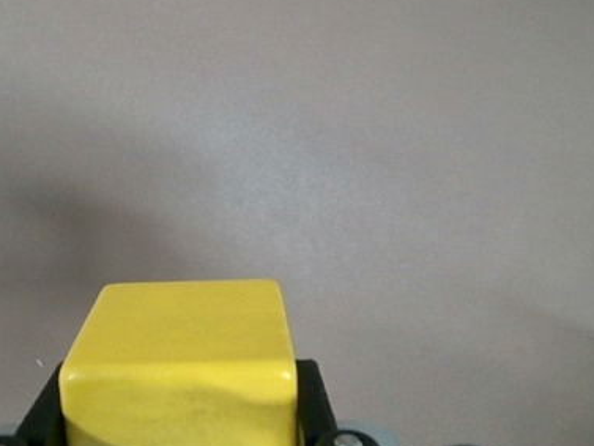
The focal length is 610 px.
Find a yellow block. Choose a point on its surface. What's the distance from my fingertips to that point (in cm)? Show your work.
Where the fingertips would meet: pixel (187, 390), depth ≈ 16.4 cm
Yellow block: pixel (177, 377), depth ≈ 12.6 cm
Ahead = object depth − fingertip depth = 12.6 − 16.4 = -3.8 cm
Right of the fingertips ≈ 0.0 cm
Down from the fingertips ≈ -1.7 cm
Straight-line distance = √(ahead² + right² + down²) = √((-3.8)² + 0.0² + (-1.7)²) = 4.2 cm
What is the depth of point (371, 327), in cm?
33.7
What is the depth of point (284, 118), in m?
0.334
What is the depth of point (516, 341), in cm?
34.5
